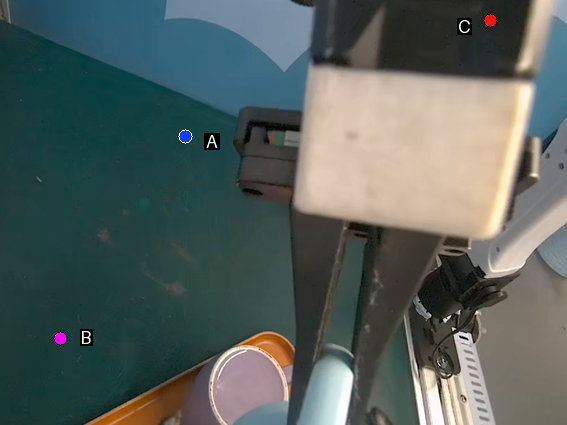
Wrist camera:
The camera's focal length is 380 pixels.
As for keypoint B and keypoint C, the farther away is keypoint B.
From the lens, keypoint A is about 59cm away.
